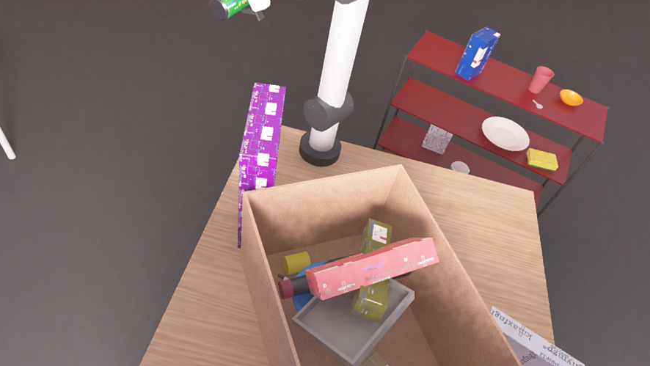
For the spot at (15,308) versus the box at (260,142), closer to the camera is the box at (260,142).
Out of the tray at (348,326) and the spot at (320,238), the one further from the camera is the spot at (320,238).
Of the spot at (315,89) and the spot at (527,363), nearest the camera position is the spot at (527,363).
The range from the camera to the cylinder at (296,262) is 87.6 cm.
